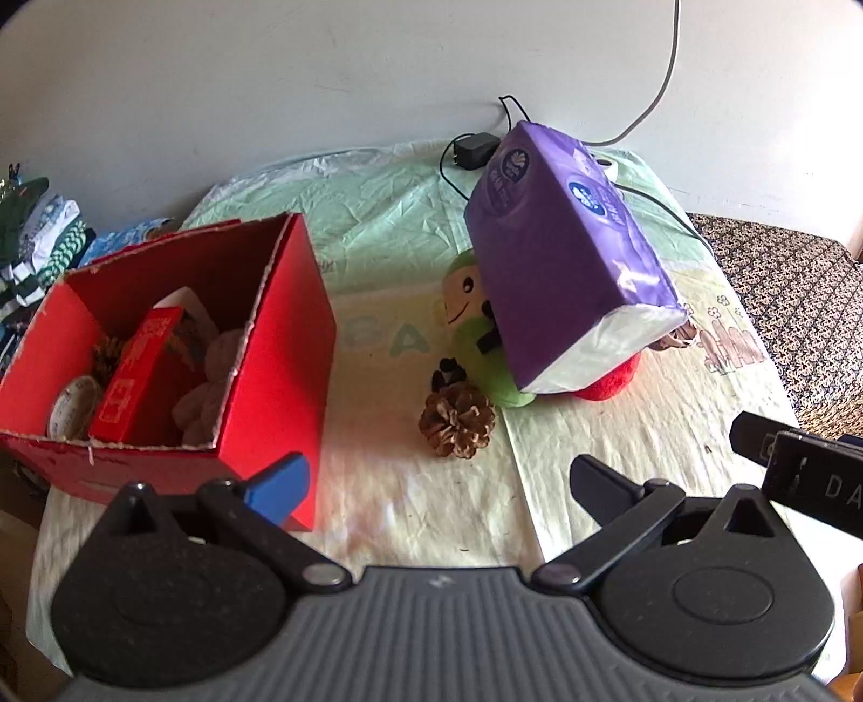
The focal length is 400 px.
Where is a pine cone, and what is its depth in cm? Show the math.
Location: (457, 419)
Edges: (427, 440), (487, 399)
Span in the image = √((487 − 427)² + (440 − 399)²) = 73 px
Real span ≈ 5.1 cm
Distance = focal length × real span / span in the image = 400 × 5.1 / 73 = 27.9 cm
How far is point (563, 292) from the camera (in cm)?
20.1
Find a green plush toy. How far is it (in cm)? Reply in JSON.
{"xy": [475, 346], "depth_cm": 29.0}
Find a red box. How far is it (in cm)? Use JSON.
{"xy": [281, 346], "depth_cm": 23.7}
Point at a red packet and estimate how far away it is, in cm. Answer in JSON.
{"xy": [135, 373], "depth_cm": 24.1}
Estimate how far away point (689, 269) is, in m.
0.406
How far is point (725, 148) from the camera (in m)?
0.555
